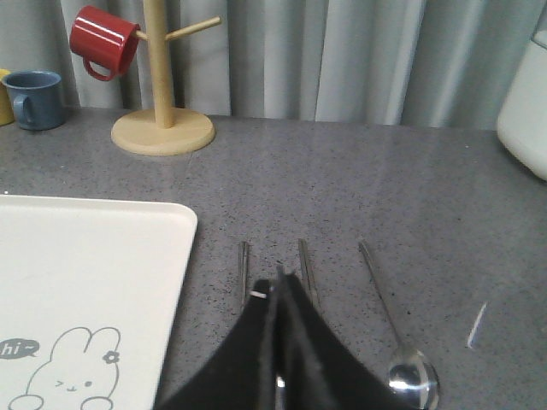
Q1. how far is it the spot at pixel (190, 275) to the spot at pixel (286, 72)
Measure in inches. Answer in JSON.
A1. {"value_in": 15.9}

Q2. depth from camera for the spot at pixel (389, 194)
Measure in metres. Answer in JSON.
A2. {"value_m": 0.531}

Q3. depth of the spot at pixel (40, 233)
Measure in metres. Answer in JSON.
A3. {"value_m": 0.425}

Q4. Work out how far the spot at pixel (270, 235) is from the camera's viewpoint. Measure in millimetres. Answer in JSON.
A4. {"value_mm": 449}

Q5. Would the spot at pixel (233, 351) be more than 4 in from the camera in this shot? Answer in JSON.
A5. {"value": false}

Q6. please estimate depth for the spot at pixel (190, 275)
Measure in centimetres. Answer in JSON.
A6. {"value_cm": 39.3}

